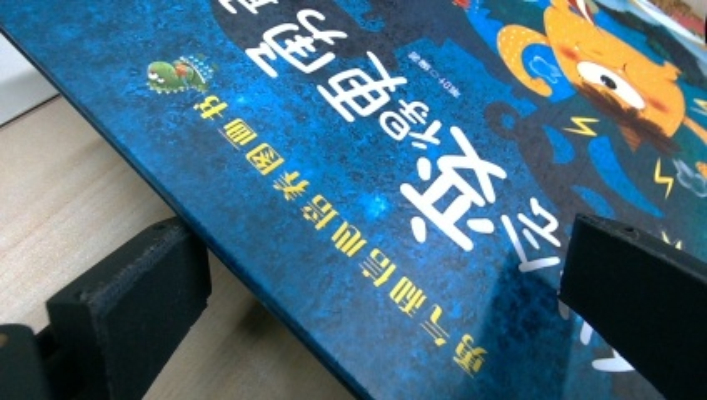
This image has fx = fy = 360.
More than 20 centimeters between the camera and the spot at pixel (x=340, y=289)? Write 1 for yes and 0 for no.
0
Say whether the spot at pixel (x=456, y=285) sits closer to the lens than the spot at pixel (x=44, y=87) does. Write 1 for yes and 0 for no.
1
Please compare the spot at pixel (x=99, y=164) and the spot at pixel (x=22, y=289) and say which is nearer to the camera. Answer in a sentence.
Of the spot at pixel (x=99, y=164) and the spot at pixel (x=22, y=289), the camera is closer to the spot at pixel (x=22, y=289).
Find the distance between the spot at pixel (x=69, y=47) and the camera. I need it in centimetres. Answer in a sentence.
Measured from the camera, the spot at pixel (x=69, y=47) is 8.5 centimeters away.
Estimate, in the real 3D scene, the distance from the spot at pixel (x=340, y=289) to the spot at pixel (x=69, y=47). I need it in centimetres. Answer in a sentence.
The segment joining the spot at pixel (x=340, y=289) and the spot at pixel (x=69, y=47) has a length of 8.5 centimeters.
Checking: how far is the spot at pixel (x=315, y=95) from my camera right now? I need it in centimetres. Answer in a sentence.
Relative to the camera, the spot at pixel (x=315, y=95) sits at a depth of 9.9 centimeters.
